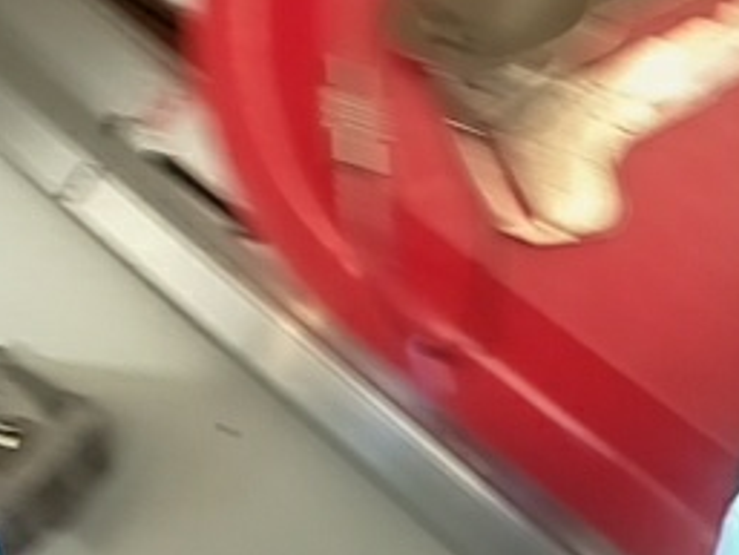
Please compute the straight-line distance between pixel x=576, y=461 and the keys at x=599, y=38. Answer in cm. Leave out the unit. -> 6.2
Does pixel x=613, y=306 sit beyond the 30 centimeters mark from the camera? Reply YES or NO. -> NO
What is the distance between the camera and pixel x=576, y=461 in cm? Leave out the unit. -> 13.6
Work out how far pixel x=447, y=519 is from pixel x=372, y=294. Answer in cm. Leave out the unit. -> 3.8
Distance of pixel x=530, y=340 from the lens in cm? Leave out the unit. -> 14.3
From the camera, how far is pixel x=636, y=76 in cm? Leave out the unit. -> 14.3
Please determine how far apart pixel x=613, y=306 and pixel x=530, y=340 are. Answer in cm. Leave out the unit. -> 1.4
